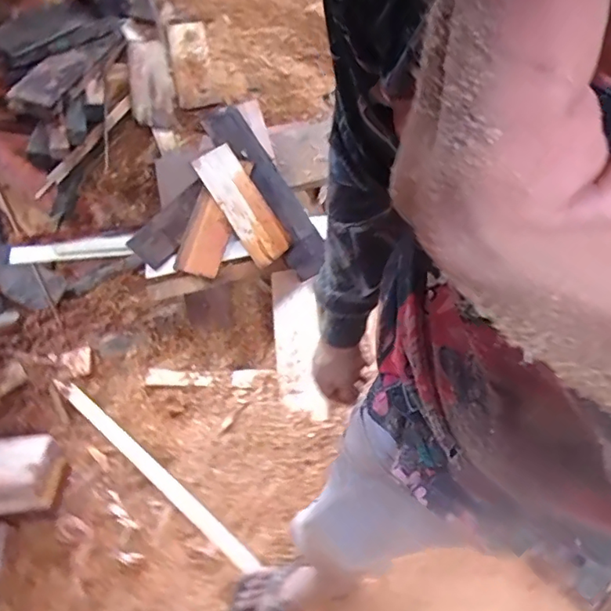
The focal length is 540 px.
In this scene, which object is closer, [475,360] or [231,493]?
[475,360]

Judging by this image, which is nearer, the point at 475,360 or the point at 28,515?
the point at 475,360

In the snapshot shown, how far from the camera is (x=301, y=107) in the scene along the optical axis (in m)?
1.785

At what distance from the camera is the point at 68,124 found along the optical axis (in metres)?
1.569

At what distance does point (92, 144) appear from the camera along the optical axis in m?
1.637

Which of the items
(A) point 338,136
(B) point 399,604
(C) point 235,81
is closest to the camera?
(A) point 338,136

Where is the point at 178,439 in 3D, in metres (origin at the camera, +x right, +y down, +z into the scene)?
(-0.320, 0.338, 1.360)

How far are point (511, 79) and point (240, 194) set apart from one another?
1534 millimetres

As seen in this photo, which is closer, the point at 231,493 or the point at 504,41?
the point at 504,41

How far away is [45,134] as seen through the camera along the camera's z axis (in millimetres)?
1578

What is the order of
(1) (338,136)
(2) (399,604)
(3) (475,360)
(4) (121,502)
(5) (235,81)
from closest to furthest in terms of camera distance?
(3) (475,360) → (1) (338,136) → (2) (399,604) → (4) (121,502) → (5) (235,81)

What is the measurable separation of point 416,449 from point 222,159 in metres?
1.283

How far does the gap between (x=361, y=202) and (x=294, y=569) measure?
2.954 feet

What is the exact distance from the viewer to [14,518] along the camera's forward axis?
3.791 feet

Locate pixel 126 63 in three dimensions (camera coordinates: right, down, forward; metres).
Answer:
(-0.593, -0.800, 1.781)

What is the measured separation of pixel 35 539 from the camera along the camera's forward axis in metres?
1.171

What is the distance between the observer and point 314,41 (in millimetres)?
1794

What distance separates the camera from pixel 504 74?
7.5 centimetres

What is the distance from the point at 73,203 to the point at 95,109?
301 mm

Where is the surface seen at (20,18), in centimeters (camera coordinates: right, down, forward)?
(-92.2, -93.0, 174.1)

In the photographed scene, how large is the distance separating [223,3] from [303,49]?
1.062ft

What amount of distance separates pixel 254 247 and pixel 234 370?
0.350 meters

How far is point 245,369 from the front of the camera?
148.8cm
